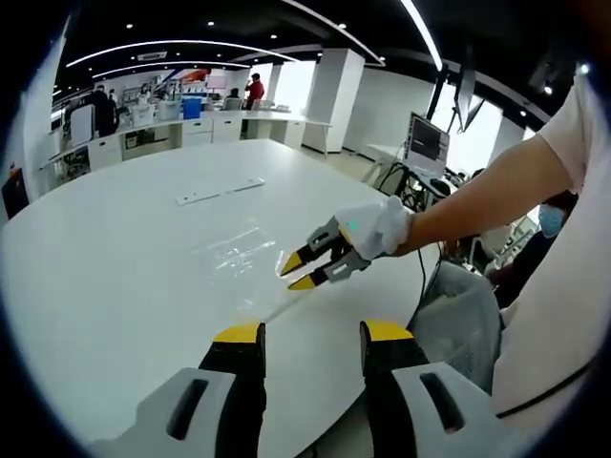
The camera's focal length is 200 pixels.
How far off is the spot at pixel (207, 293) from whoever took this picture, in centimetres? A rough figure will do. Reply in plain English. That's 29 cm.
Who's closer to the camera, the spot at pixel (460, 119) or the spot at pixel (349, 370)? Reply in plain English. The spot at pixel (349, 370), by the look of it.
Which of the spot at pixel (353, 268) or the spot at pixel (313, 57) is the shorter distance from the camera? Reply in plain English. The spot at pixel (353, 268) is in front.
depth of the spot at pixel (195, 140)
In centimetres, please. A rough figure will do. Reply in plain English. About 202 cm from the camera.
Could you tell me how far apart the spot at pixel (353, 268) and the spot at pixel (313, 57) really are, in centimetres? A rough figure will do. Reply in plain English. Best guess: 592 cm.
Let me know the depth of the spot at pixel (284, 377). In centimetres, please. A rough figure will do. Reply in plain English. Around 21 cm.
